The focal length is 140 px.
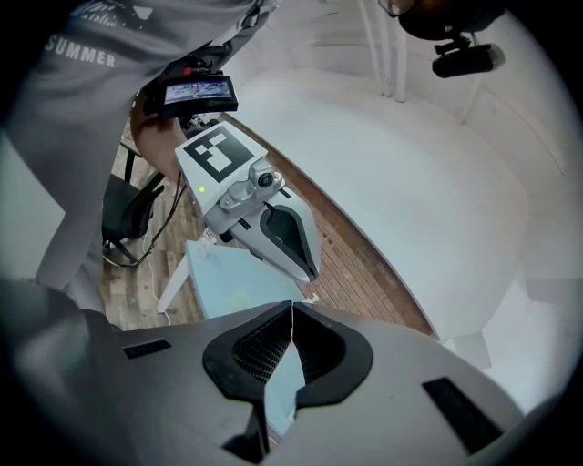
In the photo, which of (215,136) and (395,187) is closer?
(215,136)

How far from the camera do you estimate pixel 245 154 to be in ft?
0.424

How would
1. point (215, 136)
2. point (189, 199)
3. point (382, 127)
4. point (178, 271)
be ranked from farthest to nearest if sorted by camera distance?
point (189, 199) > point (382, 127) > point (178, 271) > point (215, 136)

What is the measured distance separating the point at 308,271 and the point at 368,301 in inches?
38.77

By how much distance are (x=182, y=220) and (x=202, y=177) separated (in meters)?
1.859

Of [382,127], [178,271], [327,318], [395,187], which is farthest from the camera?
[382,127]

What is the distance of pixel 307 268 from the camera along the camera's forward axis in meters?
0.145

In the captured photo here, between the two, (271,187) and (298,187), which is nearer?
(271,187)

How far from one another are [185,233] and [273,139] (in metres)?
1.489

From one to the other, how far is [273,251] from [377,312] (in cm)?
105.8

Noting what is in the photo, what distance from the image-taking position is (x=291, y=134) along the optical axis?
1.273 meters

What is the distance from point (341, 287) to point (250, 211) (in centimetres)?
99.4

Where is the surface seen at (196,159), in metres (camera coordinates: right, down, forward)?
(-0.094, -0.075, 0.110)

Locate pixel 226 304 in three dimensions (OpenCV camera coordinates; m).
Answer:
(-0.257, 0.273, 0.484)

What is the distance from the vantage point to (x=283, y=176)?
1.357 metres

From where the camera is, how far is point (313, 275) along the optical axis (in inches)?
5.78

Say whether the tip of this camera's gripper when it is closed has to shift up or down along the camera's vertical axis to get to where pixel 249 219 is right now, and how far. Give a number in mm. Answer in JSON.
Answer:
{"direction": "up", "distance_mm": 71}

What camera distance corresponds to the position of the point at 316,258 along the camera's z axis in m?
0.152

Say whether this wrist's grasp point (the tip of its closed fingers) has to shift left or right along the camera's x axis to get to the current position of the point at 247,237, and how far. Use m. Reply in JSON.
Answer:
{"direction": "left", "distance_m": 0.040}

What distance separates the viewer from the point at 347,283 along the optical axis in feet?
3.089

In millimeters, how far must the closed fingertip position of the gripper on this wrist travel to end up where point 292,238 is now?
81

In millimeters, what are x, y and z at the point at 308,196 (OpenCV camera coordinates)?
(152, -355, 1199)

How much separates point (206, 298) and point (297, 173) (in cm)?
126.3

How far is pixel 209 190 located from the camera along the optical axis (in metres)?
0.114

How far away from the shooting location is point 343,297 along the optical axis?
931mm

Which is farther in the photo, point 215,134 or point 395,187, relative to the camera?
point 395,187

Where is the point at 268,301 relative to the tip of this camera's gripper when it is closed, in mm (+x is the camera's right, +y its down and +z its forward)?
(-116, 301, 585)
